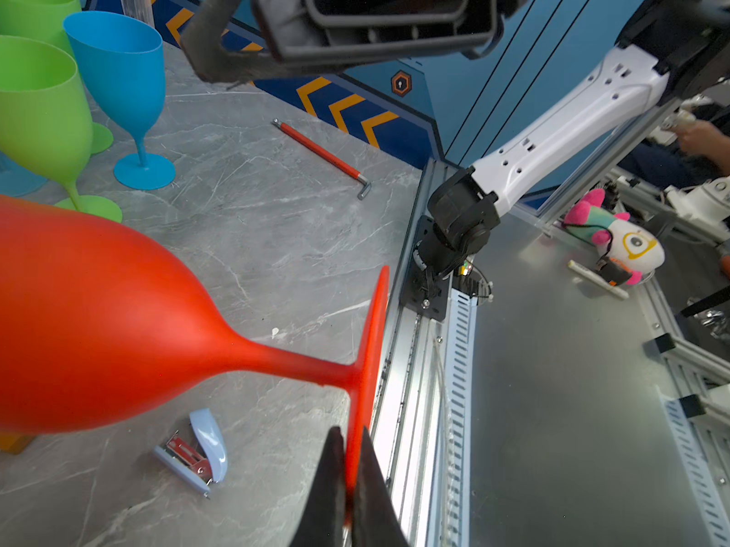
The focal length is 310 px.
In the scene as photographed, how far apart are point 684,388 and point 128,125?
0.922 m

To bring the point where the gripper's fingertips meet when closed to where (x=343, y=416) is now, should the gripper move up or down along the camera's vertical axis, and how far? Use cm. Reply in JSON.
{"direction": "down", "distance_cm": 9.6}

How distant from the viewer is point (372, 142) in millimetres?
730

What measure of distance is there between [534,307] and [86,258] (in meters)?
0.591

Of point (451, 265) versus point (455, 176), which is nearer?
point (455, 176)

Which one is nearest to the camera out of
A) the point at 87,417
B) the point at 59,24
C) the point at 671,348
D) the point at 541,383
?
the point at 87,417

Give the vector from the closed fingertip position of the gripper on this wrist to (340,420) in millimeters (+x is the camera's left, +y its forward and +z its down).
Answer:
(21, 236, 98)

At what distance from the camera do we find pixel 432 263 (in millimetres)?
475

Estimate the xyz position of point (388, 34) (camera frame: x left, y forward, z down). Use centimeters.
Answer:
(-0.7, 9.8, -7.1)

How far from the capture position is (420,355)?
41.3cm

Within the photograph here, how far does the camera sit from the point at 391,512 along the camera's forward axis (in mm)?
63

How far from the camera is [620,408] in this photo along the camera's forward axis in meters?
0.483

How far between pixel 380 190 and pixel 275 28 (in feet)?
1.692

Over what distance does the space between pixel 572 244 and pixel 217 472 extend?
30.59 inches

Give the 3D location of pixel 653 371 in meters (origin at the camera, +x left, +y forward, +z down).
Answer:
(-0.493, 0.559, 0.157)

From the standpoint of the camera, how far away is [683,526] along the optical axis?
0.408m

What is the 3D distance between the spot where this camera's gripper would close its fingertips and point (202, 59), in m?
0.141

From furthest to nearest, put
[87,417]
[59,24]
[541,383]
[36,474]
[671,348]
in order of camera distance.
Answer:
[671,348] > [541,383] > [59,24] > [36,474] > [87,417]

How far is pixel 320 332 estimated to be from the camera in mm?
378

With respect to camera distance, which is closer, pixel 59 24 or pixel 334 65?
pixel 334 65

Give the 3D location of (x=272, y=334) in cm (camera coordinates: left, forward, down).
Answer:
(11.0, 35.6, 6.7)

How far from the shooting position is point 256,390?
0.317m

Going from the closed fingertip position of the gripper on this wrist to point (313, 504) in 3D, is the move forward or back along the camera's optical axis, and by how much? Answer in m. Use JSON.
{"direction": "back", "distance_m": 0.031}

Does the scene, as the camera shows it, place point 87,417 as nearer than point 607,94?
Yes

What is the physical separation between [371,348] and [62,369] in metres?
0.089

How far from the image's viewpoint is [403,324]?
432 millimetres

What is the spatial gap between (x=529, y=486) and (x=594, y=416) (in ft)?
0.555
